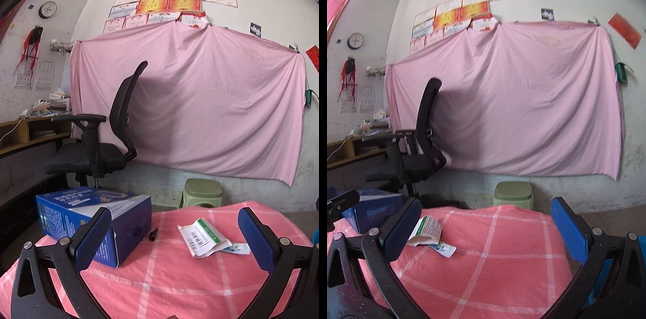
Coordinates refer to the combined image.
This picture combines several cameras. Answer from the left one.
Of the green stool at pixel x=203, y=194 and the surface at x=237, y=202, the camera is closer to the green stool at pixel x=203, y=194.
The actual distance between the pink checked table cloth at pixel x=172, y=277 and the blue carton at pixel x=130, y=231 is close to 9.0 cm.
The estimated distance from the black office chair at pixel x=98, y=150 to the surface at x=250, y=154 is 94.9 cm.
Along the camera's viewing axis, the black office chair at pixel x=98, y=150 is 59.5 cm out.
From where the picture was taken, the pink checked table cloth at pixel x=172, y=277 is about 15.3 cm away.
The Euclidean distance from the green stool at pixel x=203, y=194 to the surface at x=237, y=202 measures 48.4 cm.
